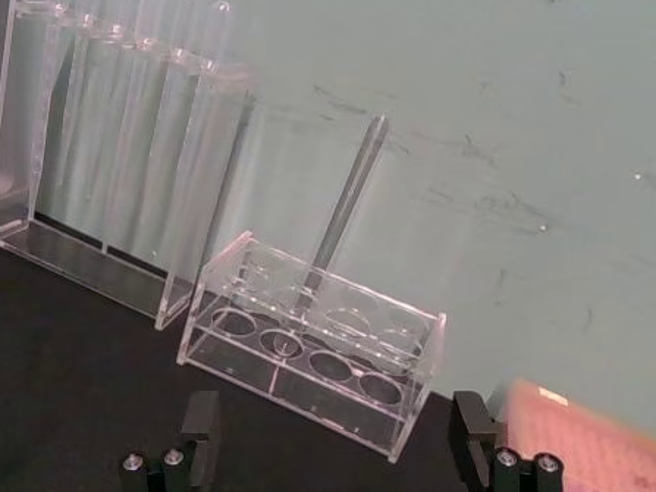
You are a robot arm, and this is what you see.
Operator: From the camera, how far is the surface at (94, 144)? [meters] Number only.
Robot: 0.449
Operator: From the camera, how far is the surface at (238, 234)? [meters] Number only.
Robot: 0.452
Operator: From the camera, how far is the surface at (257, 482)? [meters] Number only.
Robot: 0.320
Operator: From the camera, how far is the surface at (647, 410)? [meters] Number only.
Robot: 0.413
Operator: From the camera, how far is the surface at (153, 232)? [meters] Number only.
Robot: 0.465
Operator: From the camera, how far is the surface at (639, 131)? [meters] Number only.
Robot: 0.354
